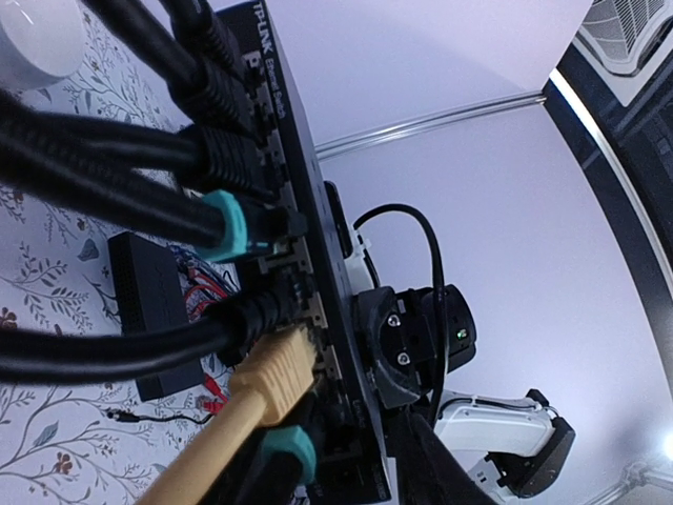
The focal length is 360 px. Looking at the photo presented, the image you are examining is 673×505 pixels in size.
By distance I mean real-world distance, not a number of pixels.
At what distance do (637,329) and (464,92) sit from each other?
0.75 metres

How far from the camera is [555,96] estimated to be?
2049 mm

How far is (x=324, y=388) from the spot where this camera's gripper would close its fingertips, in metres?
0.02

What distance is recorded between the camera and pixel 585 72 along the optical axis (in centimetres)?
173.5

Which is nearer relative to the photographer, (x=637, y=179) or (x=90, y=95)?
(x=90, y=95)

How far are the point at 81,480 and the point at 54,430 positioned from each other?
0.126 feet

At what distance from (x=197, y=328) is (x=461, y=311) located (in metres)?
0.26

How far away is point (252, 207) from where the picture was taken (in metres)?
0.07

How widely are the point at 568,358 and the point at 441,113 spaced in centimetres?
68.0

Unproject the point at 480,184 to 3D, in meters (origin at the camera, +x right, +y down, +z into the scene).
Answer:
(0.358, -0.155, 0.820)

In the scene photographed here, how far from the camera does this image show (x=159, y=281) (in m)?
0.34

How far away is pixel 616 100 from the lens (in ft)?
5.18

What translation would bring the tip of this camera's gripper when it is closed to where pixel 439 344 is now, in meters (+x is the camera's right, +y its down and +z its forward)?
(0.063, 0.006, 0.110)

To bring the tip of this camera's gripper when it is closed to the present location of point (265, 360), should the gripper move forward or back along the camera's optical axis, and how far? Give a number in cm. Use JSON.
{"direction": "back", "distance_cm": 3.1}

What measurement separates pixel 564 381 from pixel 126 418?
82.9 centimetres

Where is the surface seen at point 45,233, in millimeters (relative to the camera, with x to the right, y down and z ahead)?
(-221, -11, 214)

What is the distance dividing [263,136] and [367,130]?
32.04 inches

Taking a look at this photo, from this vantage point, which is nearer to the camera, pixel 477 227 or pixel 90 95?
pixel 90 95

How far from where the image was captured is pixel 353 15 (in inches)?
20.23

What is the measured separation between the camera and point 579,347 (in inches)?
26.78

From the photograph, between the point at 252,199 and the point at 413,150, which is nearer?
the point at 252,199

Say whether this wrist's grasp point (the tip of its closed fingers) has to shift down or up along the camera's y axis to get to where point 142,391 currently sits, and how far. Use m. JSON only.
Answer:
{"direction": "down", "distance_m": 0.077}

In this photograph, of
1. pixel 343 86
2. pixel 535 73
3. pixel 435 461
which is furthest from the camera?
pixel 535 73

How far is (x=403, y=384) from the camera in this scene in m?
0.17

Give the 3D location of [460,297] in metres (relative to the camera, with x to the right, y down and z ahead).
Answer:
(0.103, 0.040, 0.279)

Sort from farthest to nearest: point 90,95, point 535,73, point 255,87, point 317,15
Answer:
point 535,73 → point 317,15 → point 90,95 → point 255,87

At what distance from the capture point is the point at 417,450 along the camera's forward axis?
72mm
